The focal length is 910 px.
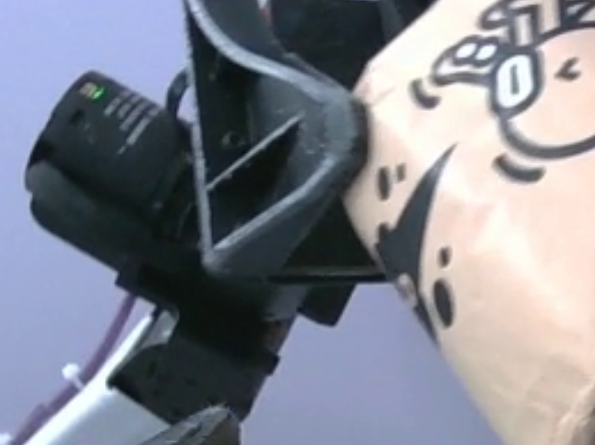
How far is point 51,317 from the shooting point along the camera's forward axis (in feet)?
2.642

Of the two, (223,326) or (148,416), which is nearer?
(223,326)

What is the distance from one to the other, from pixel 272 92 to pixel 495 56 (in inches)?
3.39

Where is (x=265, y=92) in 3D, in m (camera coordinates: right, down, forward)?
(-0.008, -0.036, 0.268)

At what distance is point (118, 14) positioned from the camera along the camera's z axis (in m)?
0.774

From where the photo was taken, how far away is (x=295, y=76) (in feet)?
0.790

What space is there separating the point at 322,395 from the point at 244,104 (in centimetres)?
56.5

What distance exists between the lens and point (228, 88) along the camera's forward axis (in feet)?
0.949

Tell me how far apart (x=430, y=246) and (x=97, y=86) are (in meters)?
0.226

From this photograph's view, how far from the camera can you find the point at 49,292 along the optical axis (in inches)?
31.57

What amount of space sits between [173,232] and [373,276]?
0.110 metres

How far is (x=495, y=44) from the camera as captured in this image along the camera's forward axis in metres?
0.190

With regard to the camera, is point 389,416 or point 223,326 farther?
point 389,416

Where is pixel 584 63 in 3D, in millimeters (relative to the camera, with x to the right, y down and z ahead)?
(54, -30, 167)

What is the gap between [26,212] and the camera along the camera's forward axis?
31.10 inches

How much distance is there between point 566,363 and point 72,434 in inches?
15.43

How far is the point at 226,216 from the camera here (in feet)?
0.896

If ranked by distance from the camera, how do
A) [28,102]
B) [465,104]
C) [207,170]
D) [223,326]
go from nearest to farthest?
[465,104]
[207,170]
[223,326]
[28,102]

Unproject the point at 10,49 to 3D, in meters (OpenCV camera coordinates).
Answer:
(-0.216, -0.131, 0.775)

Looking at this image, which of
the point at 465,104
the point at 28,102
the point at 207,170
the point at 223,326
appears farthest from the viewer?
the point at 28,102

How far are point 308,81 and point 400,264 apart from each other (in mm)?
62

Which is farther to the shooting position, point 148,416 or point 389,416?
point 389,416

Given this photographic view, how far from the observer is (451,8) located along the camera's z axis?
0.684 feet
